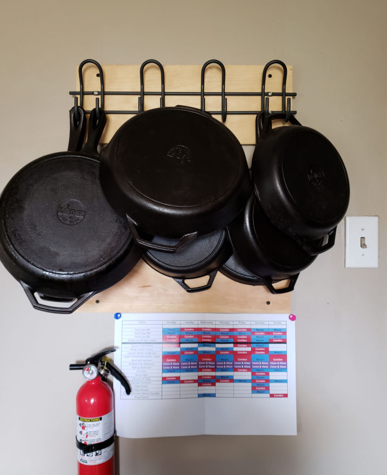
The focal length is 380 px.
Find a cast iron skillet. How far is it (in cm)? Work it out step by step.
Location: (175, 174)
Edge pixels: (101, 161), (249, 189)
Apparent span = sqrt((249 - 101)**2 + (189 - 161)**2) = 151 px
Actual span ~ 27.4 cm
Distance = focal length * actual span / apparent span = 380 * 27.4 / 151 = 69.0 cm
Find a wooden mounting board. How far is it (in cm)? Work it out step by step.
Location: (243, 126)
Edge pixels: (182, 311), (186, 66)
Apparent span = sqrt((186 - 182)**2 + (311 - 66)**2) = 245 px
Actual span ~ 56.7 cm
Distance = focal length * actual span / apparent span = 380 * 56.7 / 245 = 87.9 cm
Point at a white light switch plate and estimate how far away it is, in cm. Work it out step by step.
Location: (361, 241)
Edge pixels: (361, 216), (361, 267)
Apparent span = 267 - 216 = 51 px
Actual span ~ 12.2 cm
Distance = focal length * actual span / apparent span = 380 * 12.2 / 51 = 90.9 cm
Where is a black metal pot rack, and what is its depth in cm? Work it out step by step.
Location: (200, 93)
Edge pixels: (71, 92), (295, 95)
Apparent span = sqrt((295 - 71)**2 + (95 - 92)**2) = 224 px
Actual span ~ 51.2 cm
Distance = focal length * actual span / apparent span = 380 * 51.2 / 224 = 86.9 cm
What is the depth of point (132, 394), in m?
0.86
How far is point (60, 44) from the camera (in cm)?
89.0
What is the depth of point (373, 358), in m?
0.90
